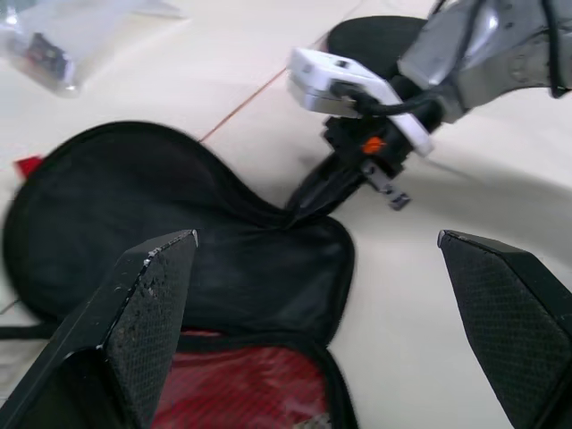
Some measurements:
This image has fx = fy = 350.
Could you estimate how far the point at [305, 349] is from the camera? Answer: 0.226 m
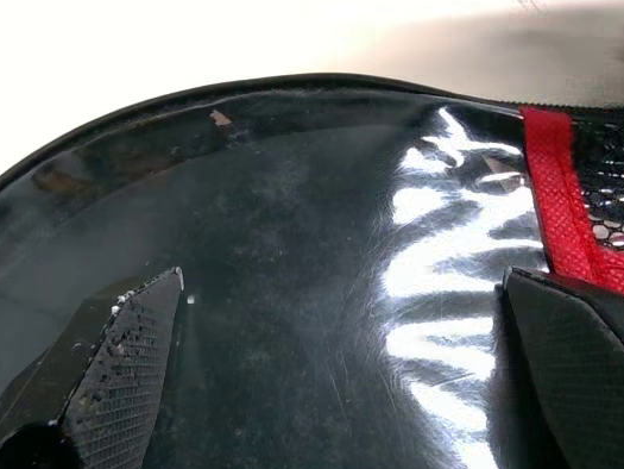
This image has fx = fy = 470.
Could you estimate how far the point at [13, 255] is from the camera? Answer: 0.119 m
